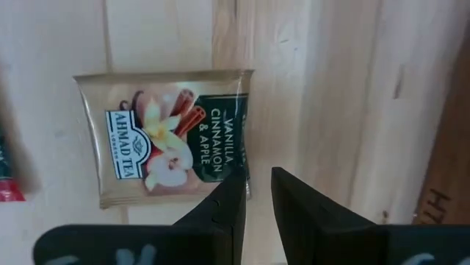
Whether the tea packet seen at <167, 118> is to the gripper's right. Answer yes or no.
no
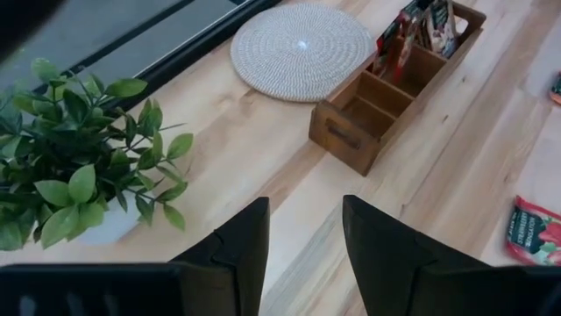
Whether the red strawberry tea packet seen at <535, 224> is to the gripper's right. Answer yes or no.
yes
